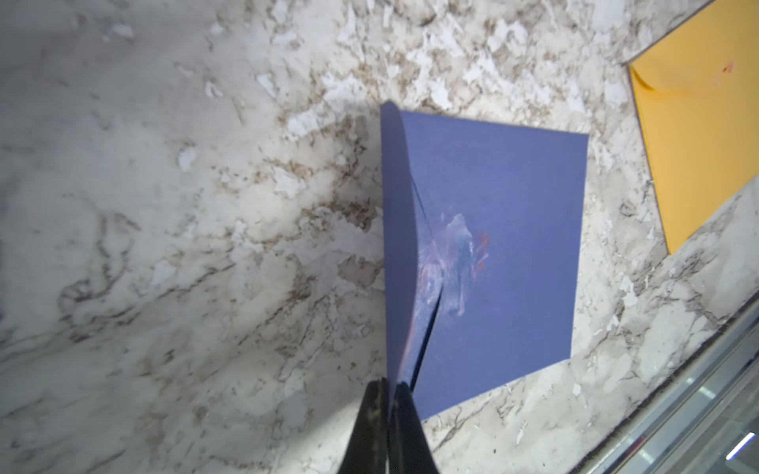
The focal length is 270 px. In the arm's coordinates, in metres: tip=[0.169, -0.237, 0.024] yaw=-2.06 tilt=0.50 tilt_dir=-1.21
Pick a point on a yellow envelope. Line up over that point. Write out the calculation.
Yellow envelope: pixel (694, 76)
Going straight down, the gripper lands at: (371, 369)
Gap right in the image ~ 0.183 m
Gap up in the image ~ 0.129 m
Image right, in the arm's axes = (cos(yaw), sin(yaw)) = (cos(-2.06), sin(-2.06)) = (-0.470, -0.883)
Image up, in the arm's axes = (-sin(yaw), cos(yaw)) = (0.883, -0.470)
Move = gap right * image right + gap up * image up = 0.183 * (-0.470, -0.883) + 0.129 * (0.883, -0.470) = (0.028, -0.222) m
New position = tip + move = (0.169, -0.237) + (0.028, -0.222) = (0.197, -0.459) m
Length of the move = sqrt(0.028**2 + (-0.222)**2) = 0.224 m
Lined up to begin with (within 0.02 m)? 0.224 >= 0.02, so no
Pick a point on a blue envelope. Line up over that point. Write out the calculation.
Blue envelope: pixel (483, 186)
Going straight down, the gripper lands at: (371, 369)
Gap right in the image ~ 0.048 m
Gap up in the image ~ 0.070 m
Image right, in the arm's axes = (cos(yaw), sin(yaw)) = (cos(-2.06), sin(-2.06)) = (-0.470, -0.883)
Image up, in the arm's axes = (-sin(yaw), cos(yaw)) = (0.883, -0.470)
Move = gap right * image right + gap up * image up = 0.048 * (-0.470, -0.883) + 0.070 * (0.883, -0.470) = (0.039, -0.075) m
New position = tip + move = (0.169, -0.237) + (0.039, -0.075) = (0.208, -0.312) m
Length of the move = sqrt(0.039**2 + (-0.075)**2) = 0.085 m
Lined up to begin with (within 0.02 m)? 0.085 >= 0.02, so no
